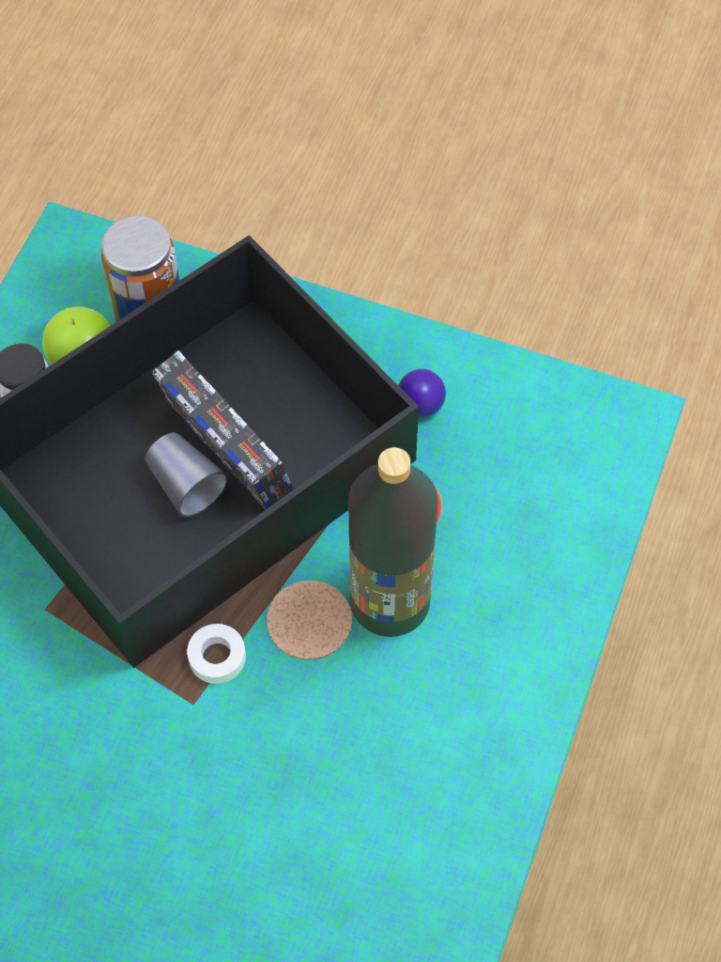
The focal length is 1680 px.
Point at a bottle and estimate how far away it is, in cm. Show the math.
Location: (391, 545)
Opposite edges: (349, 542), (435, 542)
Span in pixels = 435 − 349 = 86 px
Actual span ≈ 8.5 cm
Distance from the camera = focal length × actual span / span in pixels = 1680 × 8.5 / 86 = 166.0 cm
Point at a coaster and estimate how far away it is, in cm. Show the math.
Location: (309, 620)
Opposite edges: (267, 620), (351, 620)
Span in pixels = 351 − 267 = 84 px
Actual span ≈ 9.2 cm
Distance from the camera = focal length × actual span / span in pixels = 1680 × 9.2 / 84 = 184.0 cm
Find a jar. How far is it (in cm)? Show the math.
Location: (137, 262)
Opposite edges: (129, 217), (148, 299)
Span in pixels = √((148 − 129)² + (299 − 217)²) = 84 px
Actual span ≈ 9.5 cm
Distance from the camera = focal length × actual span / span in pixels = 1680 × 9.5 / 84 = 190.0 cm
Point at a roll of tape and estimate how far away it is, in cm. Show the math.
Location: (212, 638)
Opposite edges: (210, 624), (222, 682)
Span in pixels = √((222 − 210)² + (682 − 624)²) = 59 px
Actual span ≈ 6.5 cm
Distance from the camera = focal length × actual span / span in pixels = 1680 × 6.5 / 59 = 185.1 cm
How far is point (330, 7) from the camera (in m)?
3.42
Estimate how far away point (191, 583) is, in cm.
174.8
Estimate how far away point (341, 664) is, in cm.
180.6
